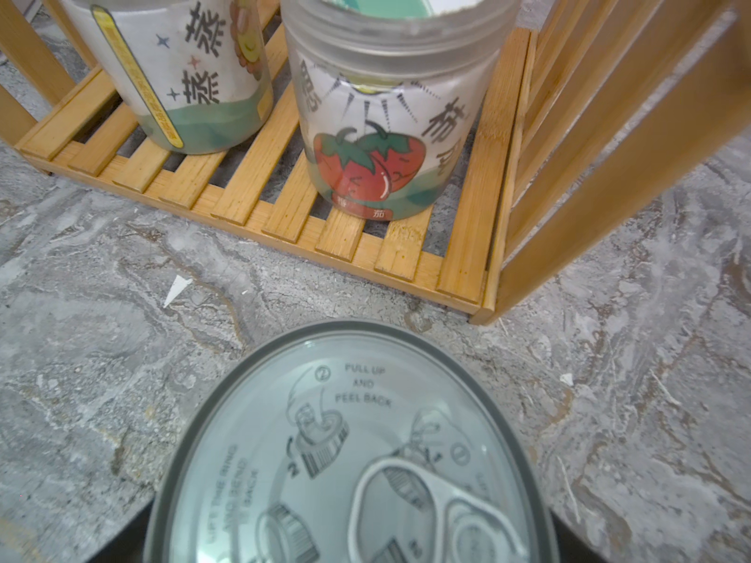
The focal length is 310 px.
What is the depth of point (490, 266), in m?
0.15
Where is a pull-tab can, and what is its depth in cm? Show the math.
Location: (343, 463)
Edges: (181, 441), (517, 441)
Apparent span = 517 − 181 = 336 px
Actual span ≈ 7.4 cm
Distance from the camera = focal length × actual span ÷ apparent span = 310 × 7.4 ÷ 336 = 6.8 cm
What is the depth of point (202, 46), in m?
0.14
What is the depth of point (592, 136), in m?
0.11
